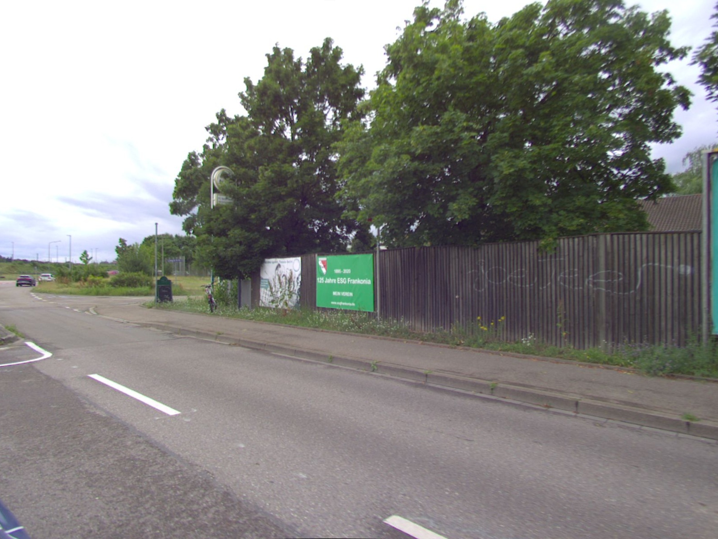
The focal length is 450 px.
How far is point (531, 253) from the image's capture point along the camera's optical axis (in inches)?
339

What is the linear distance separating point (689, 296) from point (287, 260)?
10698 mm

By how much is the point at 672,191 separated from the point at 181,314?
50.2 ft

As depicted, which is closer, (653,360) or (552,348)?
(653,360)

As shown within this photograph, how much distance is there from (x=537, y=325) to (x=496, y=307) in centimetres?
90

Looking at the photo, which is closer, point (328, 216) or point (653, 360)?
point (653, 360)

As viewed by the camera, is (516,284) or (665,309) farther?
(516,284)

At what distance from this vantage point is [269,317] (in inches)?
518

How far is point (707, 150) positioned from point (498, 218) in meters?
3.54

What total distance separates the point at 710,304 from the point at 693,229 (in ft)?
3.57

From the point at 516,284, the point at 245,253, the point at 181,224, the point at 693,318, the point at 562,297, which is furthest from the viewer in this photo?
the point at 181,224

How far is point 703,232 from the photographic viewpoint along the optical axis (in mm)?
6821

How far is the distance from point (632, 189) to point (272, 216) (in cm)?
1020

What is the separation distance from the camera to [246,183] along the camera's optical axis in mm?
18637

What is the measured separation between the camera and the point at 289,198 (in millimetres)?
14752

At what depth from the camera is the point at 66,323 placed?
1487 cm

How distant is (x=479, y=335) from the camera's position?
30.0 feet

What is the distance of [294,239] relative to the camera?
17540mm

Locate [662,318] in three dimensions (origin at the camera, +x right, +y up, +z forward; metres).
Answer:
(4.64, -0.73, 7.17)

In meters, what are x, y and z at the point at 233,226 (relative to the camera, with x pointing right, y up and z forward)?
(-4.54, 1.52, 15.93)

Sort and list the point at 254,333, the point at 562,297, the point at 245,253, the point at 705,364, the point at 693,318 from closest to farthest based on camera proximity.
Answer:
the point at 705,364 → the point at 693,318 → the point at 562,297 → the point at 254,333 → the point at 245,253

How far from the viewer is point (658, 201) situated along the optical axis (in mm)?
9894

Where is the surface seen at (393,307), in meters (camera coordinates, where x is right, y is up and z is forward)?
(0.85, -0.91, 11.20)
